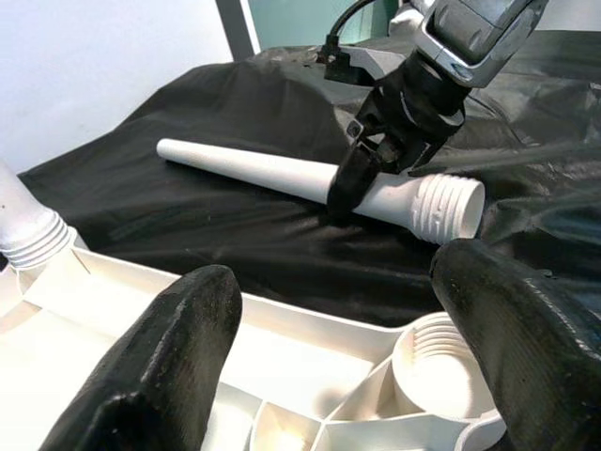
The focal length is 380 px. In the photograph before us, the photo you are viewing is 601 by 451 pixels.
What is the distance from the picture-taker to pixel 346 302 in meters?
0.237

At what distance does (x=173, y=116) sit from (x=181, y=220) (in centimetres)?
24.6

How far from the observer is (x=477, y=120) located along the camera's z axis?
0.363 m

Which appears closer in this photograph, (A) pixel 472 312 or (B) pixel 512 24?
(A) pixel 472 312

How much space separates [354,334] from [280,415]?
5.5cm

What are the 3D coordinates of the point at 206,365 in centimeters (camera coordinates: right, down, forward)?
(-2.0, 2.9, 7.7)

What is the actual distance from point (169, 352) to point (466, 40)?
0.746 feet

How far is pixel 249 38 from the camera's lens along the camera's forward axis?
82.3 cm

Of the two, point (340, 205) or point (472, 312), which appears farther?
point (340, 205)

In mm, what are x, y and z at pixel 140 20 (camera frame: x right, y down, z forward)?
(-269, -331, 617)

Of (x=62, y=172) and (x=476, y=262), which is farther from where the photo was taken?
(x=62, y=172)

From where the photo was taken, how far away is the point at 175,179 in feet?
1.275

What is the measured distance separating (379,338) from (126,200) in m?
0.286

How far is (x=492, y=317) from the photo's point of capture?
0.076m

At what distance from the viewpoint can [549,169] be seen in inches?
11.44

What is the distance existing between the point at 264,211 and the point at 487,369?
25.8 centimetres

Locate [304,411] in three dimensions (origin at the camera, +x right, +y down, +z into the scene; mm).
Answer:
(0, 93, 189)

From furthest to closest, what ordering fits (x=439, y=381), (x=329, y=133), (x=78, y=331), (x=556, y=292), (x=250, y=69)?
(x=250, y=69) → (x=329, y=133) → (x=78, y=331) → (x=439, y=381) → (x=556, y=292)

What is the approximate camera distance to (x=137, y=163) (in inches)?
16.86

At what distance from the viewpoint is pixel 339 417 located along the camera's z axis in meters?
0.177

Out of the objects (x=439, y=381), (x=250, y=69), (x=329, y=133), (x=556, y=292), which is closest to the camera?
(x=556, y=292)

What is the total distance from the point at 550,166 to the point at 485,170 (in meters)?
0.047

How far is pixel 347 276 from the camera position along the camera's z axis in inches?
9.87
